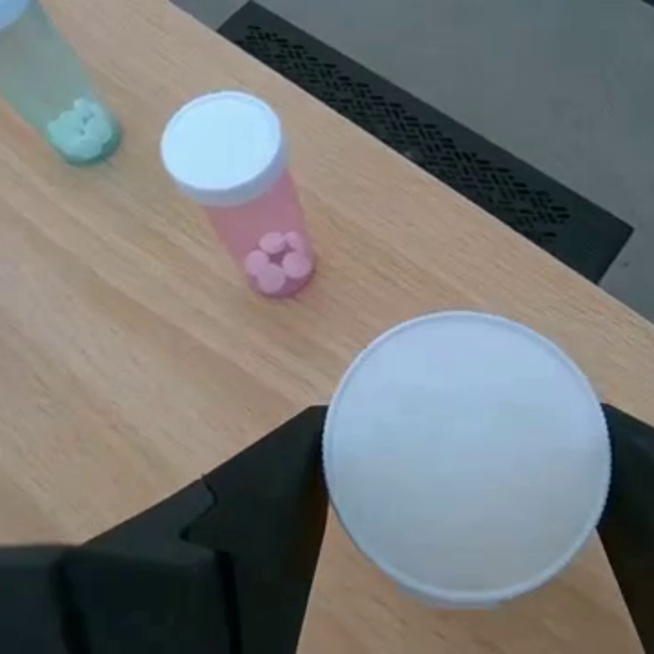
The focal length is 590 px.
- Viewed from the camera, which direction does the pink bottle at (224, 142) move if it trades places with the white cap at (465, 442): right or left?
- Right.
- Of left or right, which half of the picture contains the white cap at (465, 442)?
- Right.
- Would the pink bottle at (224, 142) be left of centre in a horizontally flipped copy of this image?
- No.
- Sorting by position in the frame with the lowest in the image listed first, which of the pink bottle at (224, 142) or the white cap at (465, 442) comes first?
- The white cap.
